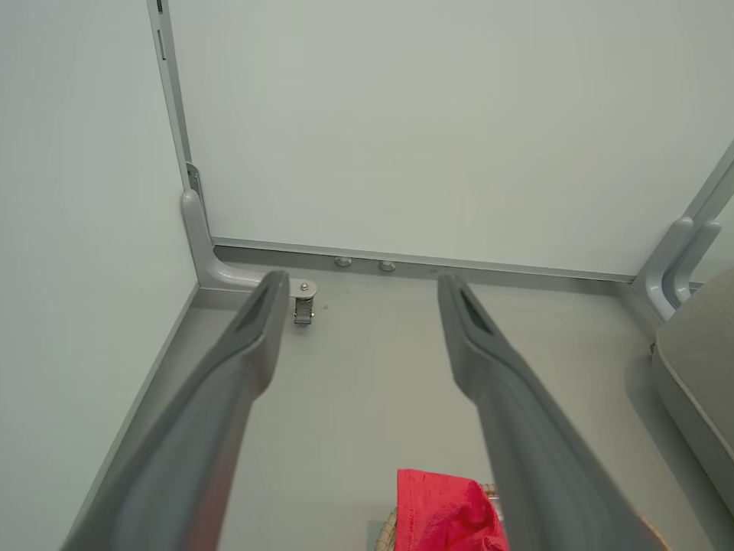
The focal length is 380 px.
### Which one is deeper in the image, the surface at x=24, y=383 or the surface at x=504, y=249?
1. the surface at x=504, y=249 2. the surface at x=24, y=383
1

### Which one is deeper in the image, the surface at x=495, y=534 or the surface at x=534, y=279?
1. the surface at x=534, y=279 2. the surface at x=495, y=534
1

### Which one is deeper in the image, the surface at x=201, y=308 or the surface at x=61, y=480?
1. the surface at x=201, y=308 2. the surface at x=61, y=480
1

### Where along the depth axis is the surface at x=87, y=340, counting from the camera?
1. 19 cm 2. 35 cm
2

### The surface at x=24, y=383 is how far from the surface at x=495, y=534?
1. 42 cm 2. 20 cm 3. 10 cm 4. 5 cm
1

